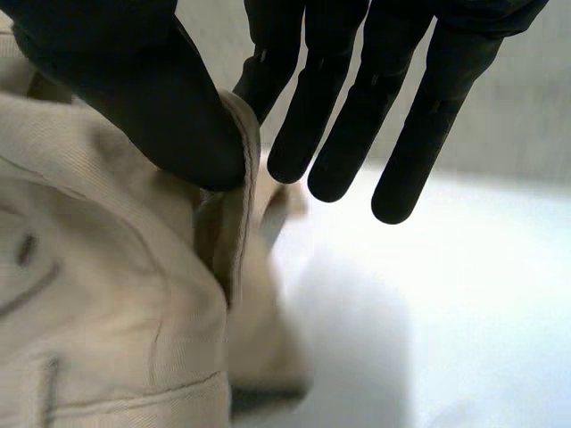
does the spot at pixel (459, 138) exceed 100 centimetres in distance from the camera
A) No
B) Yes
A
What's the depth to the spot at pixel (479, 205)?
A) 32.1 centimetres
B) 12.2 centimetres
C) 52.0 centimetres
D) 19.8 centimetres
C
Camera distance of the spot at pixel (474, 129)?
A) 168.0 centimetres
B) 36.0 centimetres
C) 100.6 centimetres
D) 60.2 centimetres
D
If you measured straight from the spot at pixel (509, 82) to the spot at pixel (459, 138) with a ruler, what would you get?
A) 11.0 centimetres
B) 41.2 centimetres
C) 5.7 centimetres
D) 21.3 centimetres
A
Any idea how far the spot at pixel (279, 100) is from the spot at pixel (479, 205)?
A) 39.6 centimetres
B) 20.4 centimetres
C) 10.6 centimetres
A
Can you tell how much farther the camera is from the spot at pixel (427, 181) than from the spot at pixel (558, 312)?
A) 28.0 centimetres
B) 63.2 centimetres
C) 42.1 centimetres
A
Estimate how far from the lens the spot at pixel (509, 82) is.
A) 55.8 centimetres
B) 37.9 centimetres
A
